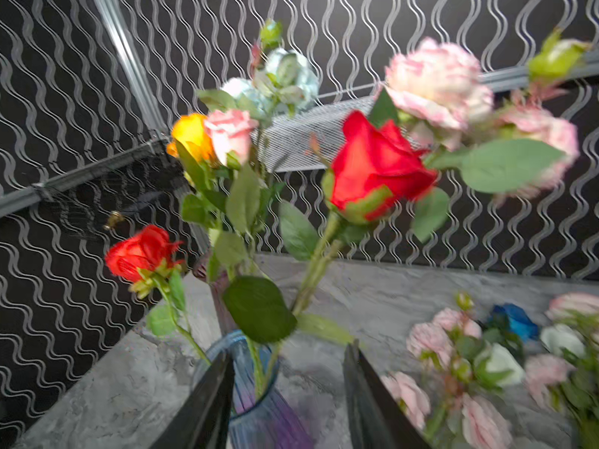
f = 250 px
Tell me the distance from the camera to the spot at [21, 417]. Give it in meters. Looks like 0.534 meters.
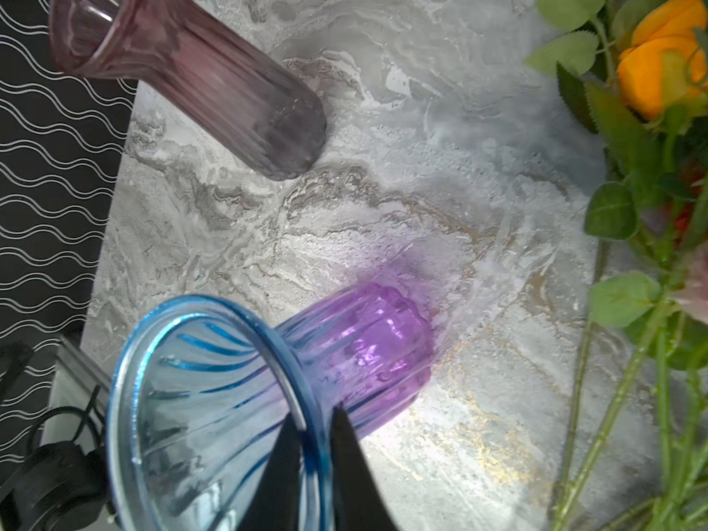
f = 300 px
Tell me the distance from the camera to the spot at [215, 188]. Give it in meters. Looks like 0.391 meters.
